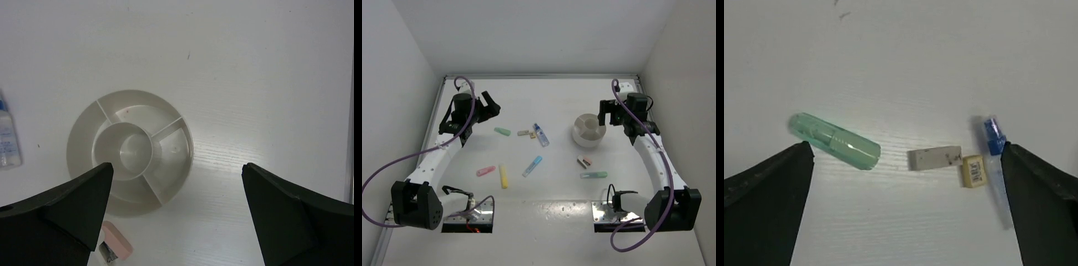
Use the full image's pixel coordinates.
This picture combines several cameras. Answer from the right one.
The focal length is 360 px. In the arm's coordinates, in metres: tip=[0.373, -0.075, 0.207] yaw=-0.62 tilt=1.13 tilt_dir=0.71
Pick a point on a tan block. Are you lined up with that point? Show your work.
Tan block: pixel (932, 158)
Going straight down, the gripper lands at: (815, 169)
Gap right in the picture ≈ 0.119 m
Gap up in the picture ≈ 0.011 m
Picture right, in the arm's axes = (cos(yaw), sin(yaw)) = (cos(-0.62), sin(-0.62)) = (0.814, -0.581)
Picture up, in the arm's axes = (-sin(yaw), cos(yaw)) = (0.581, 0.814)
Move = gap right × picture right + gap up × picture up = 0.119 × (0.814, -0.581) + 0.011 × (0.581, 0.814) = (0.103, -0.060) m
New position = tip + move = (0.373, -0.075) + (0.103, -0.060) = (0.476, -0.135) m
Length of the move = √(0.103² + (-0.060)²) = 0.119 m
Lined up (within 0.02 m)? 0.119 ≥ 0.02, so no
